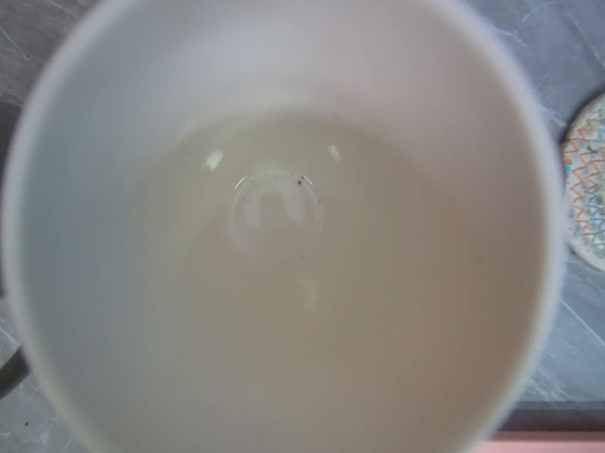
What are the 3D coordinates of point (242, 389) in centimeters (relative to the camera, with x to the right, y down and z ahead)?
(-2.1, 5.3, 8.7)

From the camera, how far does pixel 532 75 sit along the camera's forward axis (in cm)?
17.0

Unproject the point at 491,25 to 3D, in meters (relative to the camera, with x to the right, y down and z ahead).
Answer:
(0.111, -0.112, 0.166)

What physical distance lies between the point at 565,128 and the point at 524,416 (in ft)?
0.561

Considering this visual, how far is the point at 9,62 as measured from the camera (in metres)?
0.140

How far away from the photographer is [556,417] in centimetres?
18.9

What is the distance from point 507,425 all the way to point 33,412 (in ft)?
1.062

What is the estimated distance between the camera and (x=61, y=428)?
16.2 centimetres

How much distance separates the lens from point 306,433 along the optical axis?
0.265ft

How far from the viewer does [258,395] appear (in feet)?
0.232

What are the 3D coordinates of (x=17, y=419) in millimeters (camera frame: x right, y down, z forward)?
(-204, 130, 159)

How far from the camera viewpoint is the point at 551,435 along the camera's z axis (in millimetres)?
184

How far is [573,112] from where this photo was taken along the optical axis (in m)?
0.174

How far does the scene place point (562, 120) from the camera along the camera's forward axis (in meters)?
0.173

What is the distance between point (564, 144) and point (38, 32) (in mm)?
332

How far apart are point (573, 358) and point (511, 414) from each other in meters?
0.051
